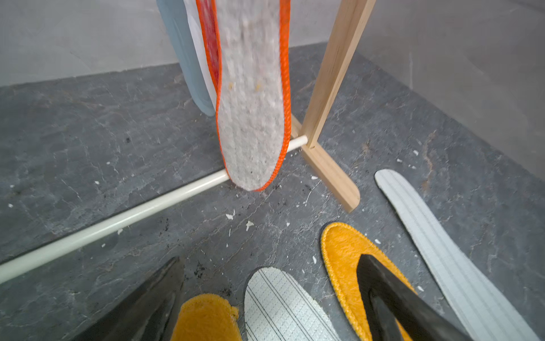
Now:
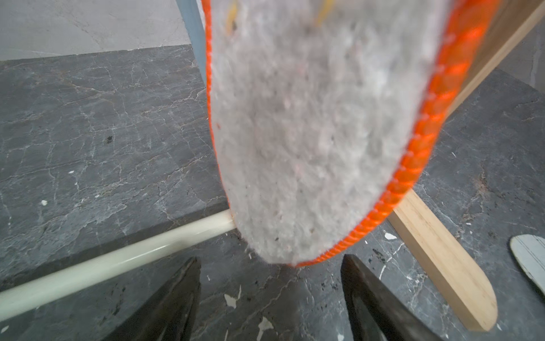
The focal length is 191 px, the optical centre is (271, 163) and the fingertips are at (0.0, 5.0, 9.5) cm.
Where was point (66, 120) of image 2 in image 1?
[89, 129]
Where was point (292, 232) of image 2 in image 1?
[258, 166]
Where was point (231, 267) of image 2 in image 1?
[227, 202]
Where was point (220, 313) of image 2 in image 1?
[224, 222]
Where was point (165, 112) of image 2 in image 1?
[163, 118]
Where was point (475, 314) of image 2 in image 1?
[349, 203]
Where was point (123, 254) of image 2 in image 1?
[164, 198]
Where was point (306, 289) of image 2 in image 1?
[269, 206]
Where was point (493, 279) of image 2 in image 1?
[364, 191]
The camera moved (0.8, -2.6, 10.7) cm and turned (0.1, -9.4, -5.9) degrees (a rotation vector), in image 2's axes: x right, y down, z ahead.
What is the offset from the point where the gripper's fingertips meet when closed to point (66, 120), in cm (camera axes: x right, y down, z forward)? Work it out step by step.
Match in image 1: (89, 129)
Lens distortion: small
Corrected for the turn = (89, 129) rotated by (-0.1, 9.4, 5.9) degrees = (145, 119)
Disparity in x = 145 - 66 = 79 px
Pixels from centre = 145 - 271 = -126 px
Depth = (focal length · move right - pixels from centre · move ahead) / disparity = (191 · 0.8 - (-126) · 10.7) / 79 = (152.8 - (-1348.2)) / 79 = 1501 / 79 = 19.0 cm
Right of the camera ≈ -20.6 cm
Down from the camera ≈ -3.9 cm
Offset = (right, down, depth) - fingertips = (-20.6, -3.9, 19.0) - (0.0, 5.0, 9.5) = (-20.6, -8.9, 9.5) cm
Is that point where the fingertips would close? no
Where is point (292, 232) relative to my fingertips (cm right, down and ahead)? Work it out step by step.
Match in image 1: (258, 166)
Lens distortion: small
Corrected for the turn = (258, 166) rotated by (-0.1, 9.4, 5.9) degrees = (289, 167)
Disparity in y = 167 - 232 = -65 px
Pixels from centre = 167 - 163 = 4 px
Depth = (focal length · move down - pixels from centre · move ahead) / disparity = (191 · (-2.6) - 4 · 10.7) / (-65) = (-496.6 - 42.8) / (-65) = -539.4 / (-65) = 8.3 cm
Right of the camera ≈ 0.9 cm
Down from the camera ≈ 2.8 cm
Offset = (right, down, depth) - fingertips = (0.9, 2.8, 8.3) - (0.0, 5.0, 9.5) = (0.9, -2.2, -1.2) cm
Is that point where the fingertips would close? no
